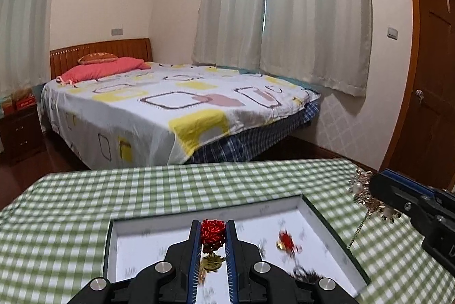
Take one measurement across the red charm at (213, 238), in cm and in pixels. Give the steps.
Physical span ≈ 1.9 cm
Opposite edges: (213, 220), (213, 252)
Span in pixels = 252 - 220 = 32 px
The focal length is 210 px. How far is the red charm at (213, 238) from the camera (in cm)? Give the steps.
Depth = focal length · physical span / span in pixels = 210 · 1.9 / 32 = 12.5 cm
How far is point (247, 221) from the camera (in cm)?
34.9
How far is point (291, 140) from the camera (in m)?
1.81
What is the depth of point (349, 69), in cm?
118.6
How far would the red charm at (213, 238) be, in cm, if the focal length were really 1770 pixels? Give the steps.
Depth = focal length · physical span / span in pixels = 1770 · 1.9 / 32 = 105.1 cm
